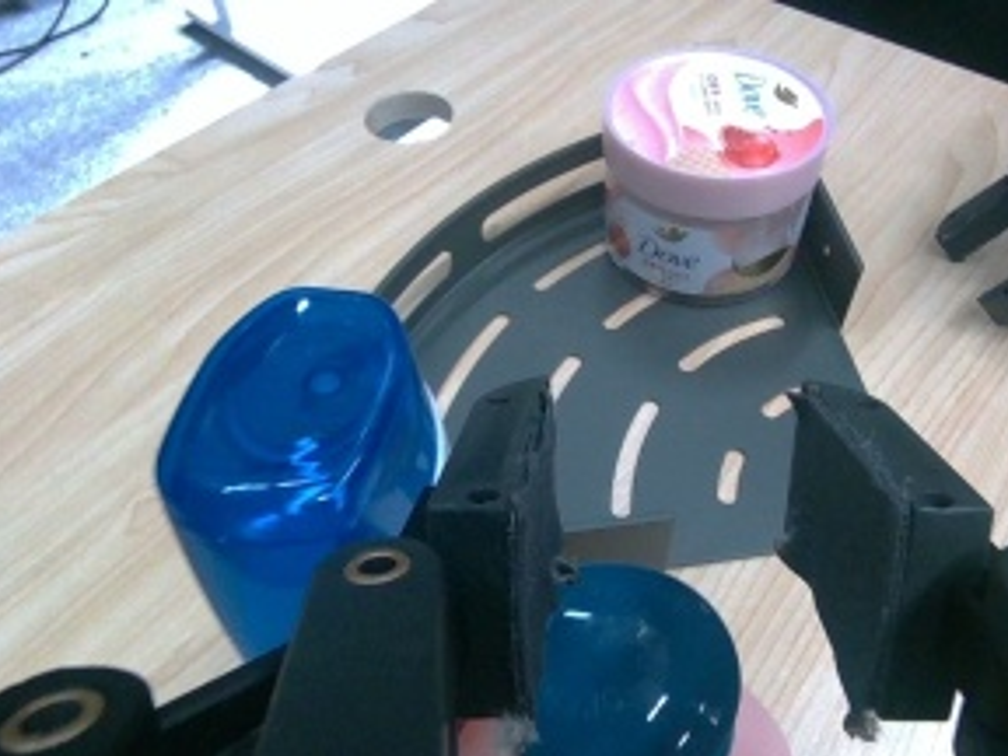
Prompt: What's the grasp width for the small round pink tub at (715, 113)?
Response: 8.6 cm

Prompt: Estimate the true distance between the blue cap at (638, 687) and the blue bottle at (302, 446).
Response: 5.9 cm

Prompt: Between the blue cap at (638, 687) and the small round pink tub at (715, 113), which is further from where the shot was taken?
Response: the small round pink tub

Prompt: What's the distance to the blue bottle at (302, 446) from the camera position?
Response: 10.6 cm

